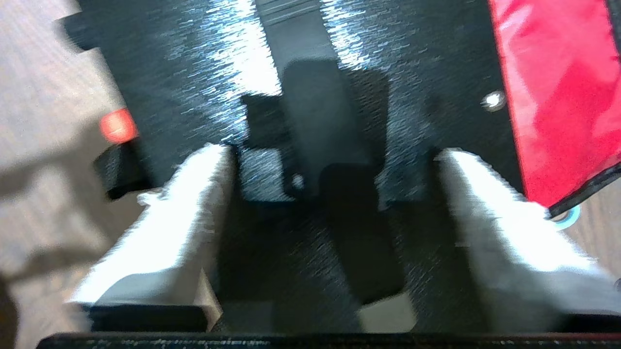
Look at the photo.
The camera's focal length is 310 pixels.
[INFO] measured depth of point (42, 62): 290 mm.
[INFO] point (62, 105) distance from viewpoint: 299 mm.
[INFO] farther one between point (40, 67) and point (64, 325): Point (64, 325).
[INFO] estimated depth of point (69, 222): 326 mm.
[INFO] point (65, 174) depth from viewpoint: 314 mm.
